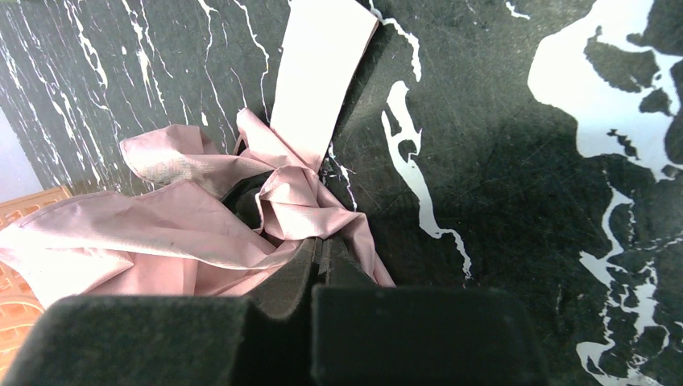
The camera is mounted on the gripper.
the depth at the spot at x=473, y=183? 10.3 cm.
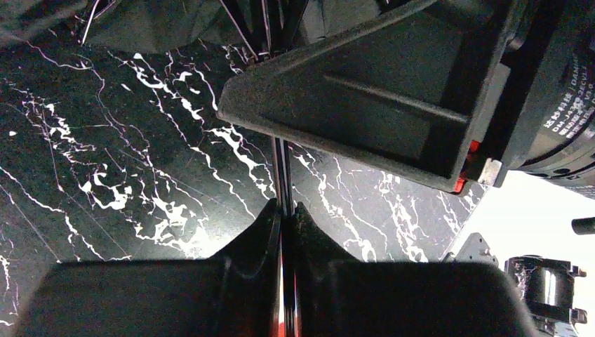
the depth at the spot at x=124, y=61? 31.6 cm.
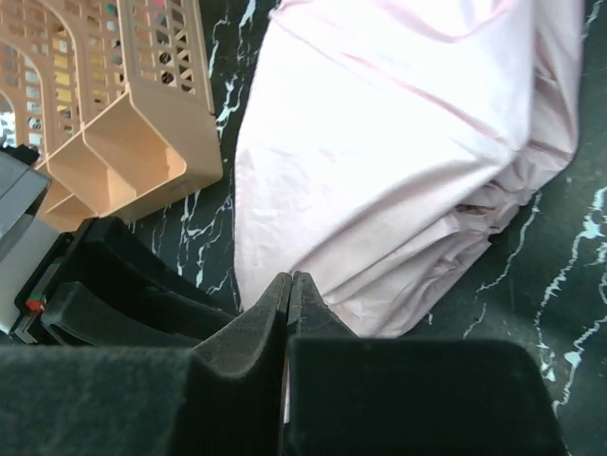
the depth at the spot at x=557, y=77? 19.5 cm.
